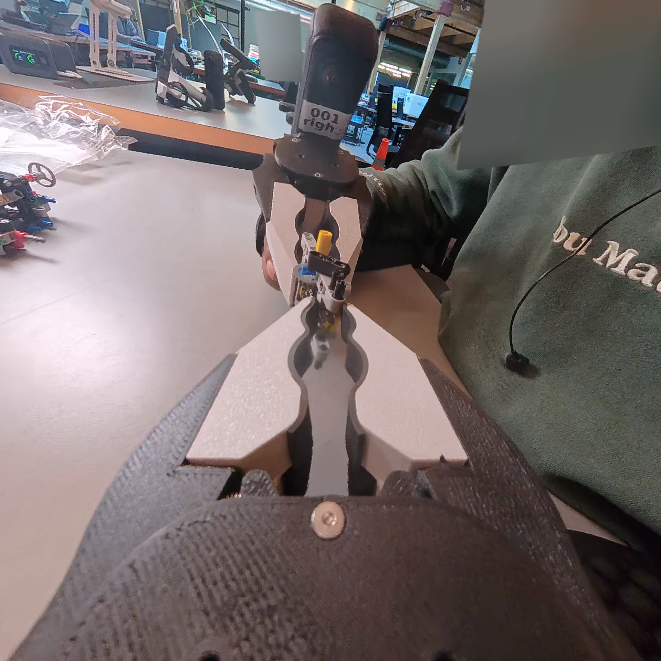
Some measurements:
Which of point (94, 182) and point (215, 527) is the camera farther from? Answer in a sentence.
Comparing how far point (94, 182) and point (215, 527) are from the camera, the farther is point (94, 182).

Which of point (165, 29) and point (275, 216) is the camera farther from? Answer in a sentence.
Comparing how far point (165, 29) and point (275, 216) are from the camera, the farther is point (165, 29).

Which of point (195, 587) and point (268, 403) is the camera farther from? Answer in a sentence.
Comparing how far point (195, 587) and point (268, 403) are from the camera, the farther is point (268, 403).

What's the z-distance of point (188, 608) from the camera? Roughly is fine. Answer in a sentence.
The picture puts point (188, 608) at a depth of 4cm.

